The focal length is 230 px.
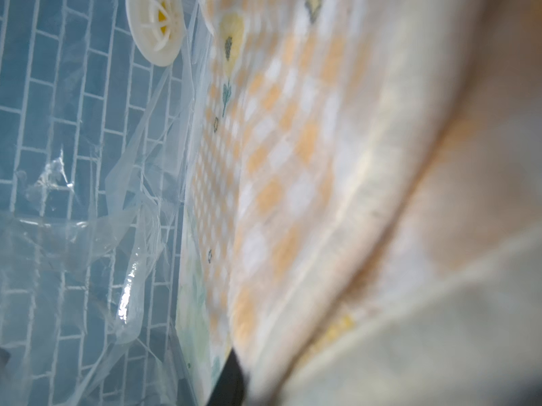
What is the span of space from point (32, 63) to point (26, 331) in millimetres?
486

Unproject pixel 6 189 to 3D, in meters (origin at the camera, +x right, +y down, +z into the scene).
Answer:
(-0.494, -0.024, 0.408)

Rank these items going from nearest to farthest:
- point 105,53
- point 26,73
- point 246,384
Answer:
point 246,384 → point 26,73 → point 105,53

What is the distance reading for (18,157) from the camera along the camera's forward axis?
41.8 cm

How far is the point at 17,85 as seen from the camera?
1.389 feet

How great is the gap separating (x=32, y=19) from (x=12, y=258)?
0.434 m

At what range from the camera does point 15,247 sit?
41.1 cm

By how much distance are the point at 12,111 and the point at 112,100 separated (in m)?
0.168

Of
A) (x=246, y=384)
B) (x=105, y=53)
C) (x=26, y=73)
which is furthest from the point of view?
(x=105, y=53)

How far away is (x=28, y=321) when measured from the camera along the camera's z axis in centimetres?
41.8

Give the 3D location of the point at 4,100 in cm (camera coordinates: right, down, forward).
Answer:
(-49.8, -17.8, 41.3)

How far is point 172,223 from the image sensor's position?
0.555 meters

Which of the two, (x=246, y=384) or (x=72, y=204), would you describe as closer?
(x=246, y=384)

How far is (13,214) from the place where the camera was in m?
0.411

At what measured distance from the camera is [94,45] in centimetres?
48.9

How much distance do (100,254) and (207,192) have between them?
1.127 ft

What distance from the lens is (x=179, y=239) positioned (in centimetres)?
55.9

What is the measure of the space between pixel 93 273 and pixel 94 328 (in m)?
0.112

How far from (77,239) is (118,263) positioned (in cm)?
9.2

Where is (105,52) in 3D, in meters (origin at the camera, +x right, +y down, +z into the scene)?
(-0.366, -0.310, 0.499)

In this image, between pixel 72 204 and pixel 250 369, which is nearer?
pixel 250 369

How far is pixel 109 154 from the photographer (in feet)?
1.620
